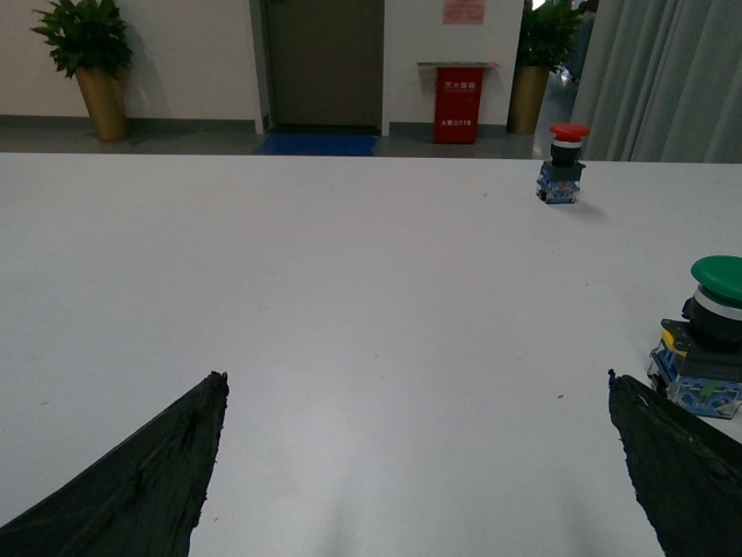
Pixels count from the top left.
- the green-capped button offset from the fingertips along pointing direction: 10.1 centimeters.
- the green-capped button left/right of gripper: Right.
